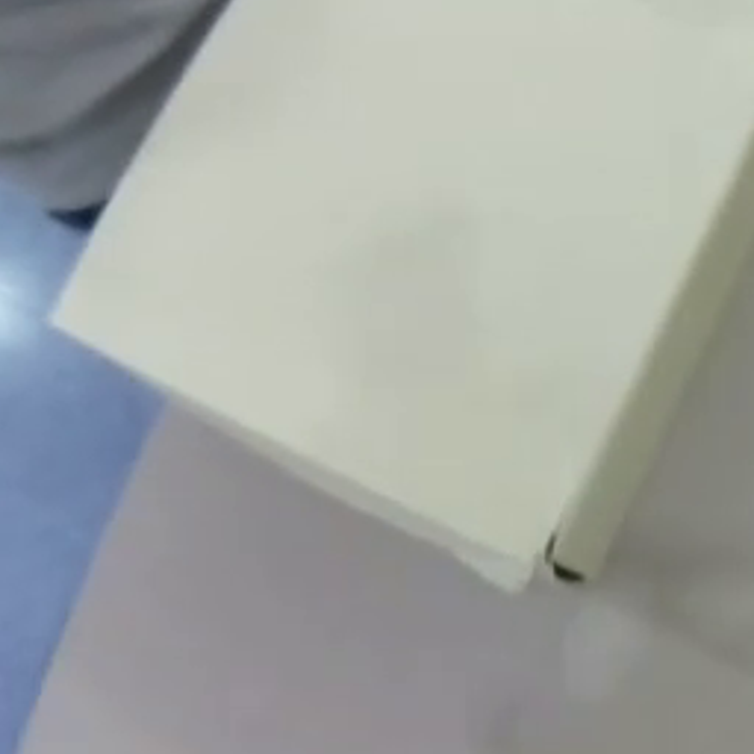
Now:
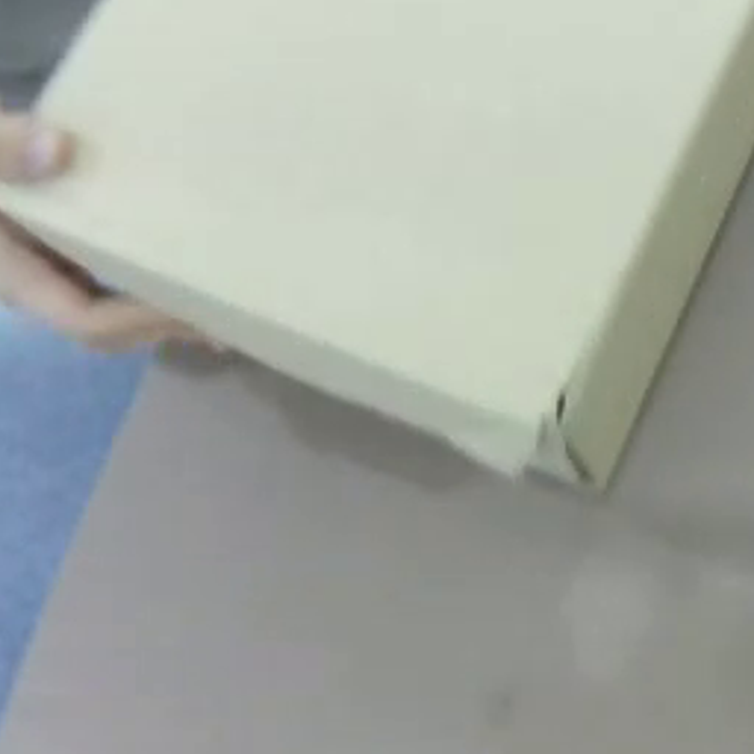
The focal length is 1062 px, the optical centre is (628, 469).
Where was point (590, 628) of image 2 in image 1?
[609, 671]
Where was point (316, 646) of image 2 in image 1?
[335, 691]
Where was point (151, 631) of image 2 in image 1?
[168, 676]
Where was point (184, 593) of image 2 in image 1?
[200, 638]
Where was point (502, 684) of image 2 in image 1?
[522, 727]
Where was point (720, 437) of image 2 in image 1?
[736, 480]
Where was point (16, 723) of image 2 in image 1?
out of view
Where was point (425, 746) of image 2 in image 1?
out of view
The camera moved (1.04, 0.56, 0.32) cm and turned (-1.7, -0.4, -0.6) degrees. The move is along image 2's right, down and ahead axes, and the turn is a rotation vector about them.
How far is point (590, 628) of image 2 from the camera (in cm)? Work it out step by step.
Match in image 1: (609, 671)
Lens distortion: small
Without the rotation = (609, 671) rotated by (1.7, 0.4, 0.6) degrees = (615, 638)
Disparity in x = 615 − 590 = 25 px
Pixels from centre = 615 − 628 = -13 px
Depth = (focal length × move right − pixels from centre × move ahead) / disparity = (1062 × 1.04 − (-13) × 0.32) / 25 = (1104.48 − (-4.16)) / 25 = 1108.64 / 25 = 44.3 cm
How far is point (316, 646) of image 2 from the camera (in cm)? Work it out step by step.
Match in image 1: (335, 691)
Lens distortion: too large to triangulate
Depth by eye ≈ 45.8 cm
